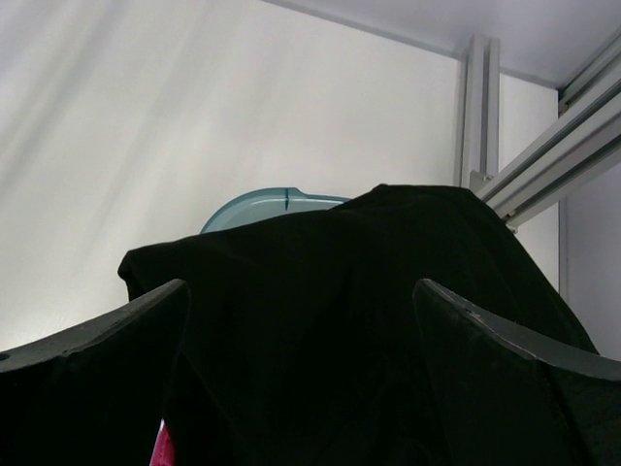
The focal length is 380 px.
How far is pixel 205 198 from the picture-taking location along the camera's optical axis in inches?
17.06

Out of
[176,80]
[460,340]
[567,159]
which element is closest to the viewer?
[460,340]

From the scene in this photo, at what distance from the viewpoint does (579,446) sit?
0.206 ft

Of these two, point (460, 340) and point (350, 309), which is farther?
point (350, 309)

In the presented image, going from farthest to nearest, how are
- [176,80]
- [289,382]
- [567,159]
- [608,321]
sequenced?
[176,80] > [608,321] > [567,159] > [289,382]

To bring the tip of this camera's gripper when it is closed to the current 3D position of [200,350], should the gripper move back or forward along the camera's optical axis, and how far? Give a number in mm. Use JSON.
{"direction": "forward", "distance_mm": 45}

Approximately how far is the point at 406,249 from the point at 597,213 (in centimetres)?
38.7

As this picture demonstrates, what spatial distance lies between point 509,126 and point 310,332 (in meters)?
0.470

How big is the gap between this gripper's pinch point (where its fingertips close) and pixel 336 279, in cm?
8.1

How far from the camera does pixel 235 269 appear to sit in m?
0.214

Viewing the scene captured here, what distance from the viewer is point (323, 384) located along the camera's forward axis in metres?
0.210

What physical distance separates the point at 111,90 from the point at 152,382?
46.7 cm

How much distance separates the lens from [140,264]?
199 millimetres

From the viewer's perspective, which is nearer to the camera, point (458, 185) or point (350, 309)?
point (350, 309)

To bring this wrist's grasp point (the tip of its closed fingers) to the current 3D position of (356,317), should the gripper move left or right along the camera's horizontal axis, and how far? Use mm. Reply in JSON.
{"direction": "right", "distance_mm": 31}

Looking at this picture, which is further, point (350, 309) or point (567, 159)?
point (567, 159)

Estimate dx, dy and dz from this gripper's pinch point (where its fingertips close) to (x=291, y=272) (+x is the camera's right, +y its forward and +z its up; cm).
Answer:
(-0.7, 7.5, -0.1)

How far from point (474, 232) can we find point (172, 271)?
0.609ft

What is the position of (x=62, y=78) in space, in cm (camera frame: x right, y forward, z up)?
(-30.9, 46.8, 19.7)

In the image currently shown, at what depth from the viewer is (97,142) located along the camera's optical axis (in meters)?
0.442

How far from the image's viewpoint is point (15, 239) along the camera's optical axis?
39.0 cm

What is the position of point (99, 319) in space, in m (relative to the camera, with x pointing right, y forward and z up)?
(-0.056, 0.100, -0.022)

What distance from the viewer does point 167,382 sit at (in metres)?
0.126

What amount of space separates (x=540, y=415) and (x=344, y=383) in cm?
15.2

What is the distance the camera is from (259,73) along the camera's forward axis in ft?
1.669

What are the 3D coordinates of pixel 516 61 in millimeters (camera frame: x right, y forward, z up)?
(316, 575, 267)

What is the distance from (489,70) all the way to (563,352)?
21.25 inches
